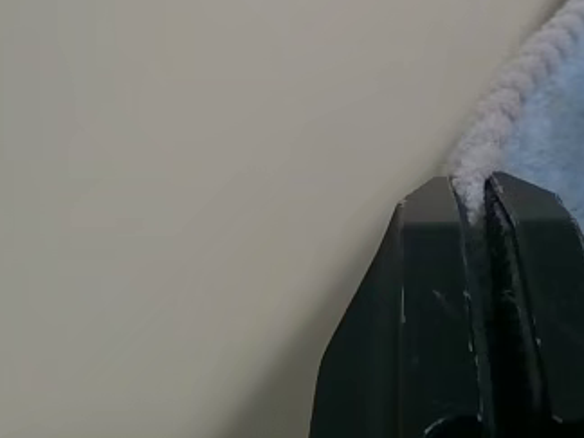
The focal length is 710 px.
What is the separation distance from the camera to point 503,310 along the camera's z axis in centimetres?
7.0

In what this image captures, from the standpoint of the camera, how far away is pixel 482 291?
0.08 meters

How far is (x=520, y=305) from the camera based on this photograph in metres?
0.07

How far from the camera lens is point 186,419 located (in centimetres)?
14.1

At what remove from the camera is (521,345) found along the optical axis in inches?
2.50

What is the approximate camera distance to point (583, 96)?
0.346 feet

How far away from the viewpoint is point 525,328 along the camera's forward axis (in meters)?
0.06

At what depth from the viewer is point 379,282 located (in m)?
0.07

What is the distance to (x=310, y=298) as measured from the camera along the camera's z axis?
0.479ft
